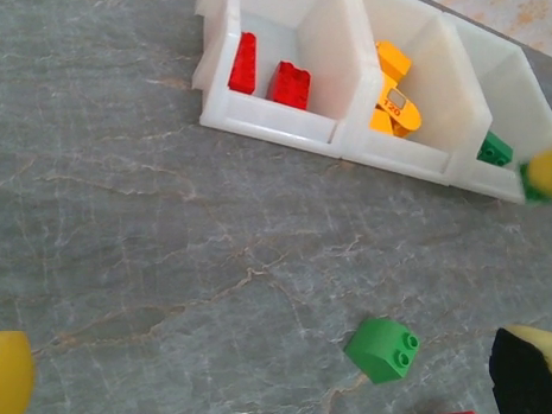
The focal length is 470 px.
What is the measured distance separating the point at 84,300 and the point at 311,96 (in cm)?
26.0

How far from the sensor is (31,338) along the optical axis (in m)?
0.241

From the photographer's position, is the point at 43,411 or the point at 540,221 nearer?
the point at 43,411

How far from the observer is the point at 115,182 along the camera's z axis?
0.996 ft

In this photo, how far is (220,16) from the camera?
13.34 inches

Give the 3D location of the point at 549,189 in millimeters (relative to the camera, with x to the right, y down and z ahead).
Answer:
(179, -12, 313)

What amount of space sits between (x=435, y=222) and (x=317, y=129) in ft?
0.519

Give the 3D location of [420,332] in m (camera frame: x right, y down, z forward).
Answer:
(0.112, 0.097, 0.372)

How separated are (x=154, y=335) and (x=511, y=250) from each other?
36.7 cm

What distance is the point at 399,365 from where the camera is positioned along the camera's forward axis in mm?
309

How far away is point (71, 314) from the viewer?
10.07 inches

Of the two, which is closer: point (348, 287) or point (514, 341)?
point (514, 341)

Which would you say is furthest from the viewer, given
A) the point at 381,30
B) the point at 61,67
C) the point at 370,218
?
the point at 381,30

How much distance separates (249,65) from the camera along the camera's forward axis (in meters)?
0.385

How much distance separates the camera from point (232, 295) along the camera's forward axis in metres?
0.308

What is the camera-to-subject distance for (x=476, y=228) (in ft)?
1.532

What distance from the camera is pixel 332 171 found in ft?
1.334

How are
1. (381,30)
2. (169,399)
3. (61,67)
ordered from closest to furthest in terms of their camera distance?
(169,399)
(61,67)
(381,30)

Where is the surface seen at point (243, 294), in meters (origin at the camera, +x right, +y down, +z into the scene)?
(-0.022, 0.058, 0.313)

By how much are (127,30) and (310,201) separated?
204mm

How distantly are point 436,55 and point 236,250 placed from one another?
0.953 ft

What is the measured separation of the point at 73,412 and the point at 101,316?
1.97 inches

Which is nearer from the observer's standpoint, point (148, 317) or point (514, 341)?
point (514, 341)
